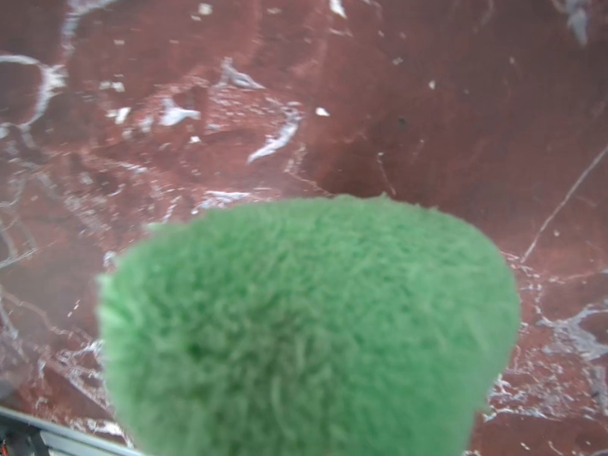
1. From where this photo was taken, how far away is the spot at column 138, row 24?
The depth is 0.134 meters.
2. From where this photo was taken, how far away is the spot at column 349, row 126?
The depth is 0.127 meters.
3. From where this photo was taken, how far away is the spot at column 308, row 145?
The depth is 0.134 meters.
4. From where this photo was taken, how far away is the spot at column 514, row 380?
The depth is 0.149 meters.
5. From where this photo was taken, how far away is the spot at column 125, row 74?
The depth is 0.145 meters.
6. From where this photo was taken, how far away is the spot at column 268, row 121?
The depth is 0.135 meters.
